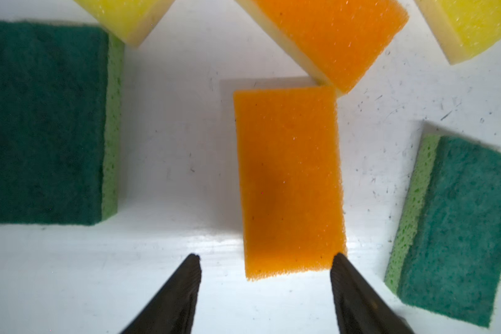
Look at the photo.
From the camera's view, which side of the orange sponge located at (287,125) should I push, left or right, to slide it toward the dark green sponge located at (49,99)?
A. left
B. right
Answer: B
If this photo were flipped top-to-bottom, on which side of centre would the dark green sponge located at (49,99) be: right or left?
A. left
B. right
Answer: A
